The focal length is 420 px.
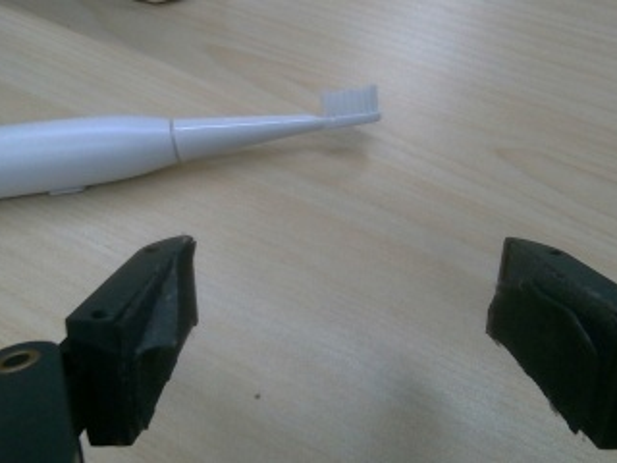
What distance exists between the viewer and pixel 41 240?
0.148 metres

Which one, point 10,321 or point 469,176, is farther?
point 469,176

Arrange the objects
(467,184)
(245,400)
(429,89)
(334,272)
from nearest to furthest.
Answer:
1. (245,400)
2. (334,272)
3. (467,184)
4. (429,89)

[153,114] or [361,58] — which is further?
[361,58]

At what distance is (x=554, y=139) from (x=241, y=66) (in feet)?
0.473

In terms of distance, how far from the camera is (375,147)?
175 mm

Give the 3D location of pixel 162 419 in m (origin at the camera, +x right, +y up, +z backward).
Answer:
(-0.042, -0.054, -0.120)

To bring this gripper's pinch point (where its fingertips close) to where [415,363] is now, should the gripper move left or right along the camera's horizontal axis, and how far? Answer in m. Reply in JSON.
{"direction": "right", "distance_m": 0.025}

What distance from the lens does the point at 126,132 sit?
0.153 metres

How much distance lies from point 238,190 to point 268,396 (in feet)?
0.251

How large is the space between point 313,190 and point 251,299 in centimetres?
5.0

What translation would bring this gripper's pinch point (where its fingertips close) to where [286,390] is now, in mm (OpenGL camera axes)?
(-15, -41, -13)

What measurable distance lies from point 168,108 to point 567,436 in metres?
0.188

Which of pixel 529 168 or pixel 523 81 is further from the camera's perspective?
pixel 523 81

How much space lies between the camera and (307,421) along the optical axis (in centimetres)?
12.2

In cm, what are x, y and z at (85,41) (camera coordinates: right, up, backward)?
(-10.9, 9.3, -20.3)

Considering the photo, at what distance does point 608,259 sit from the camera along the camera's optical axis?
0.499 ft

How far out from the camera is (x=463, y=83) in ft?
0.647

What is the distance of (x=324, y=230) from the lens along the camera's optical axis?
154 mm

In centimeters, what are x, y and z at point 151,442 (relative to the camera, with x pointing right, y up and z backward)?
(-4.4, -6.0, -11.7)

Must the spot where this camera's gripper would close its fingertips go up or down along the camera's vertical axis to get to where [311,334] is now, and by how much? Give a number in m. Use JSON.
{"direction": "down", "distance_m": 0.027}

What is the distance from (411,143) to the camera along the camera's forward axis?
0.581 feet

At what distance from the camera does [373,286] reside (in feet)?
0.471

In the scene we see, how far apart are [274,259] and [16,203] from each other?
10.0 cm

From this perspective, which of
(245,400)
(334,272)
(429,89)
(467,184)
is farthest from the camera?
(429,89)

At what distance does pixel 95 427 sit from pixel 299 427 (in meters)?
0.067

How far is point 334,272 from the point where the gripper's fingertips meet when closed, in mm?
34
